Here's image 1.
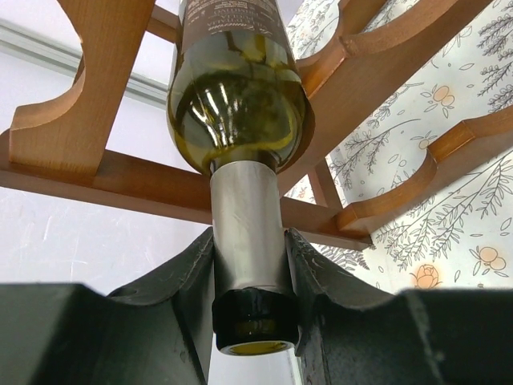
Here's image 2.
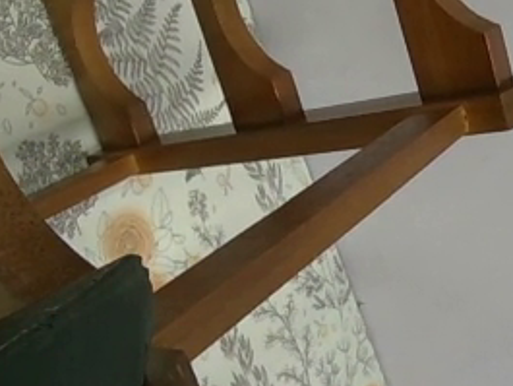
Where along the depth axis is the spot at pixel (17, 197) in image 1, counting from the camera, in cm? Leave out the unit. 33.8
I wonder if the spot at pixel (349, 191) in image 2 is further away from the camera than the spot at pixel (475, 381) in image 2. no
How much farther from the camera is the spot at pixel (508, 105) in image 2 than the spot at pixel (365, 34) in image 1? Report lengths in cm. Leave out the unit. 15.1
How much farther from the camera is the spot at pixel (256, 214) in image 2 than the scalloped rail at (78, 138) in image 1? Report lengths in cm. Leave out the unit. 42.7
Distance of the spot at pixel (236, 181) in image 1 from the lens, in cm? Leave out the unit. 12.9
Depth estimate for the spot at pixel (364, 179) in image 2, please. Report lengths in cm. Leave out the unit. 24.3
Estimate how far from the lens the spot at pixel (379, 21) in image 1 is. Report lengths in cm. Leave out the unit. 32.6
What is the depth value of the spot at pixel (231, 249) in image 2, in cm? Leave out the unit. 21.7
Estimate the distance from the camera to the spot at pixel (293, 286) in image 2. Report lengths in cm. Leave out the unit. 59.5
